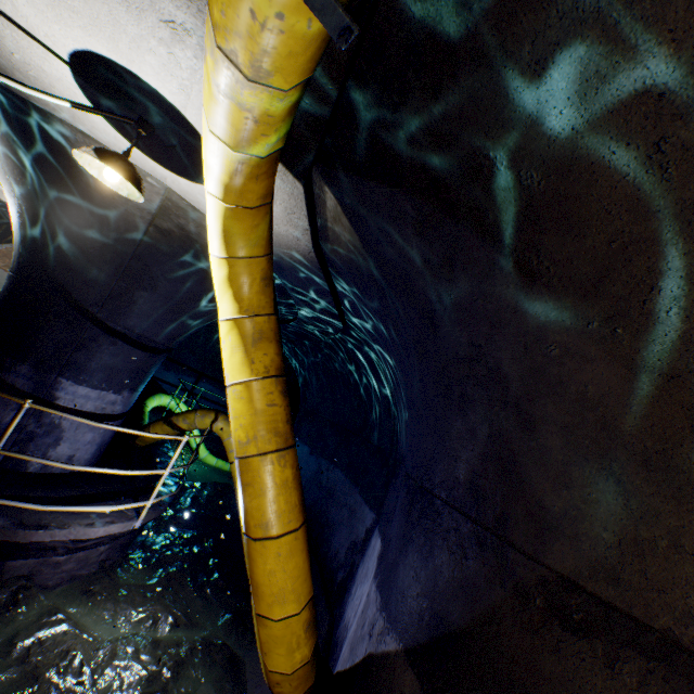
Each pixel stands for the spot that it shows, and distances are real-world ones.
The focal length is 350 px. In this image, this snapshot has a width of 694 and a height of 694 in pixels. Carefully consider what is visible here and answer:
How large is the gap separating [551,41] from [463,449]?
6.24ft

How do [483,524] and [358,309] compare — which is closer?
[483,524]

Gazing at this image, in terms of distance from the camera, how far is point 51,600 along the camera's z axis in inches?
155

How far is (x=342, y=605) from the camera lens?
5129mm

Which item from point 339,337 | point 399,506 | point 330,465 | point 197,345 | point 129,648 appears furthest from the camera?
point 197,345

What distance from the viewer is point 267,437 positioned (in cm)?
227

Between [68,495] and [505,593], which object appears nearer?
[505,593]

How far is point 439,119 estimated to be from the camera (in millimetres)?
1493

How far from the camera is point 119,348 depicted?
5039 mm

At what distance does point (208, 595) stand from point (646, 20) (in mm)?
6928

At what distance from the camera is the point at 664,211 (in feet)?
3.53

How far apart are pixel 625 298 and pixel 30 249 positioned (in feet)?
20.6

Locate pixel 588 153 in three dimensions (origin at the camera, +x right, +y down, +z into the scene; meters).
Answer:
(0.80, -0.64, 1.16)

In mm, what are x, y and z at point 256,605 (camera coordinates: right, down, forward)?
(-585, 1670, 2240)

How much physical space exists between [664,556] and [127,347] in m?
5.88

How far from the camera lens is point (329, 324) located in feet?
19.5

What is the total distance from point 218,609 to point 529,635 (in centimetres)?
514

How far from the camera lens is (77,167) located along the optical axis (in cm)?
381

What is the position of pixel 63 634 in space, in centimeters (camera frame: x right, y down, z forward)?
(-279, 283, 341)

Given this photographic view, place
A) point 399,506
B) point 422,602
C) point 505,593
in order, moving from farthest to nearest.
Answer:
point 399,506, point 422,602, point 505,593

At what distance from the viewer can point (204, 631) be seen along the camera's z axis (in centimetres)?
455

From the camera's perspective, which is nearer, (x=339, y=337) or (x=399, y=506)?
(x=399, y=506)

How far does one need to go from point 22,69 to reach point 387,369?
474 centimetres
